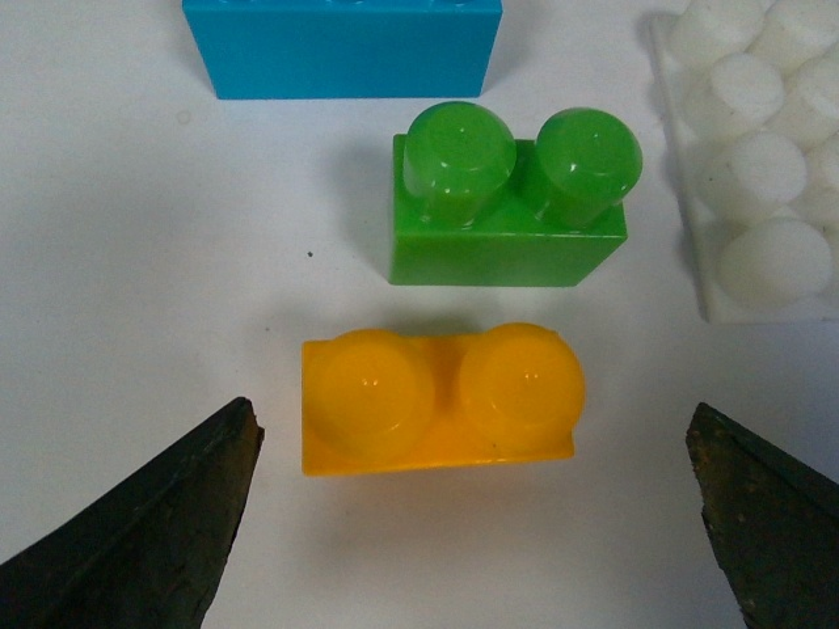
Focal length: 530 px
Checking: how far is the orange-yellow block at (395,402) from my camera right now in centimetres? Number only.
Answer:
9.8
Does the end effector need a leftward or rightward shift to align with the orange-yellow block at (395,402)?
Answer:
left
